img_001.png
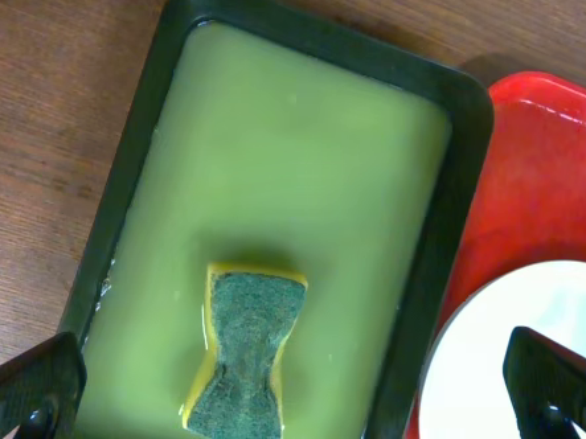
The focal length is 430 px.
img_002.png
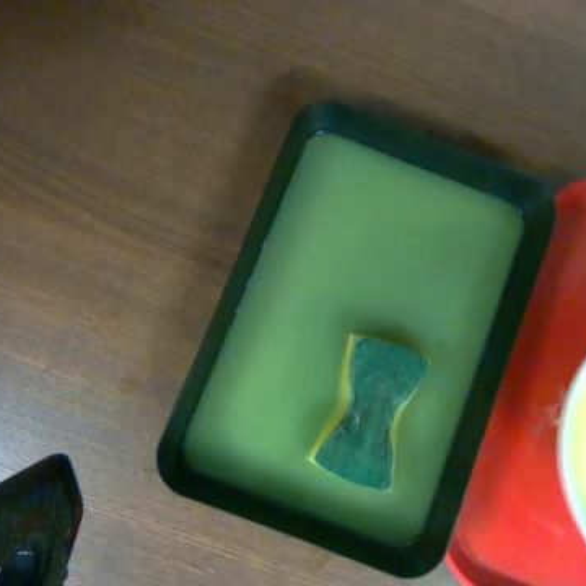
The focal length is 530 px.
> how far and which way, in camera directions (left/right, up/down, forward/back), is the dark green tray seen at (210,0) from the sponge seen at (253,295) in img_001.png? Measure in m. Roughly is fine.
Left: 0.02 meters, up: 0.16 meters, back: 0.00 meters
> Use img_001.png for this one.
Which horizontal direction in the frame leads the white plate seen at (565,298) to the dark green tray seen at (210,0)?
Left
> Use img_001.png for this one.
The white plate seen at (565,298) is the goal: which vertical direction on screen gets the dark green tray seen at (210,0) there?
Down
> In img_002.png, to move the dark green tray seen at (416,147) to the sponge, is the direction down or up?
Down
